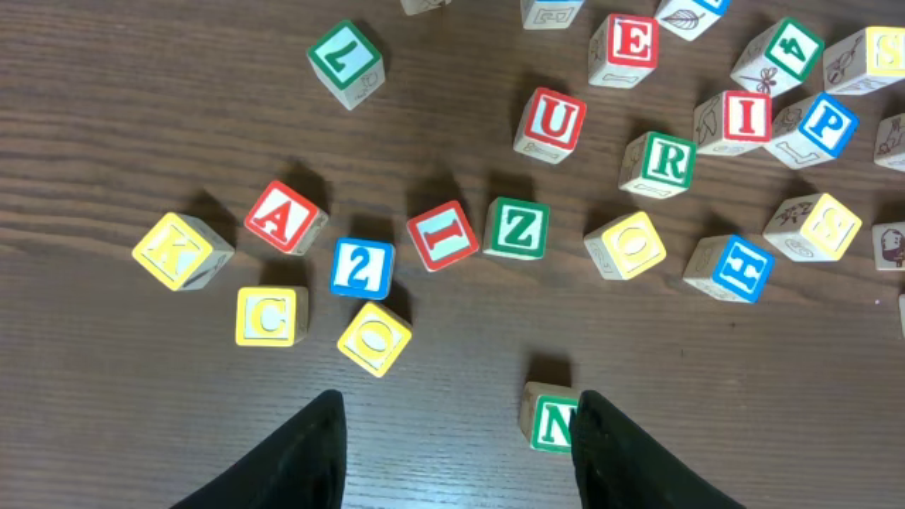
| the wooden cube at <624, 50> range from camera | 260 millimetres |
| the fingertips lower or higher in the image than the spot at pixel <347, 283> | Lower |
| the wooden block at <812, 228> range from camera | 265 millimetres |
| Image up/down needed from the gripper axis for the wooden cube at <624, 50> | Up |
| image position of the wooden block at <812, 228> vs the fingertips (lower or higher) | Higher |
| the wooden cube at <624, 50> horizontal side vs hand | Right |
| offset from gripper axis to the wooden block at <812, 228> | 208 millimetres right; 30 millimetres down |
